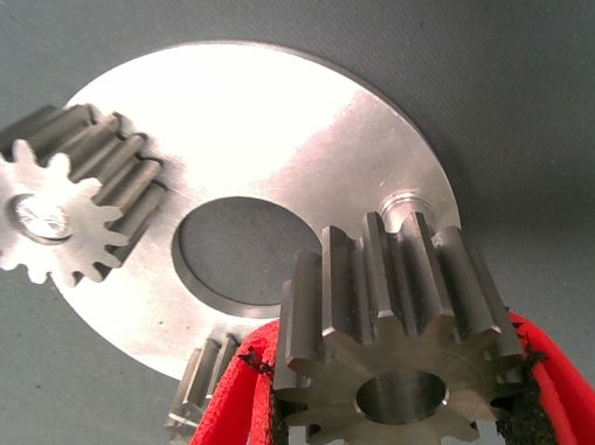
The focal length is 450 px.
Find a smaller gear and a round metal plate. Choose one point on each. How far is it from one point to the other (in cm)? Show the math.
Smaller gear: at (67, 195), depth ≈ 9.9 cm
Round metal plate: at (243, 119), depth ≈ 11.8 cm
Offset in the image plane ≈ 4.1 cm
Depth offset = 11.8 − 9.9 = 1.9 cm
Distance = √(offset in the image plane² + depth offset²) = √(4.1² + 1.9²) = 4.5 cm
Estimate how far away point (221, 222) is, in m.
0.14
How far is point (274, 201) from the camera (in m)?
0.13
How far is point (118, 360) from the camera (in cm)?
17.9
